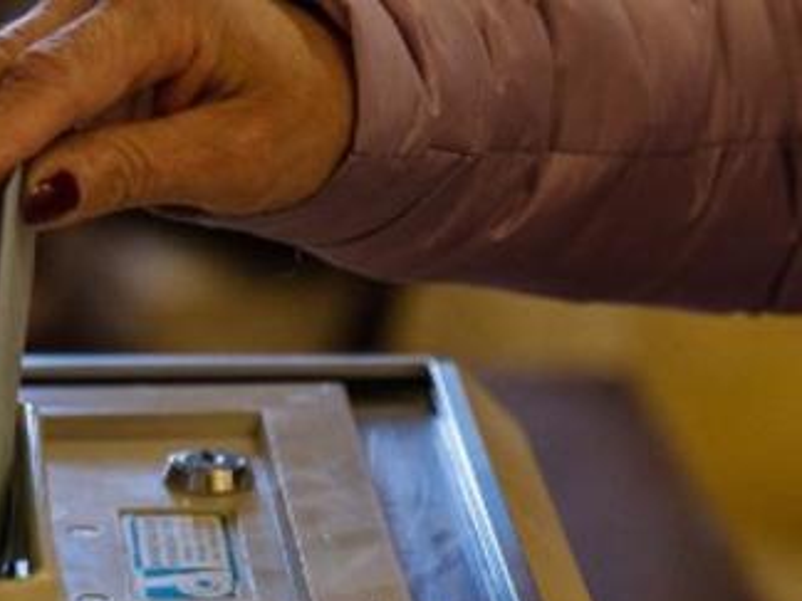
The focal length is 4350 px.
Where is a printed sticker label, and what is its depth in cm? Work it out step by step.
Position in the image: (181, 557)
Endpoints: (127, 535), (241, 577)
Span in the image = sqrt((241 - 127)**2 + (577 - 535)**2) = 121 px
Physical span ~ 3.4 cm
Distance from the camera = focal length * physical span / span in the image = 4350 * 3.4 / 121 = 122.2 cm
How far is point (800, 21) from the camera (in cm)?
137.2
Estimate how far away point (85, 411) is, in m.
1.292
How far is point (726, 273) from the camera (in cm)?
140.5
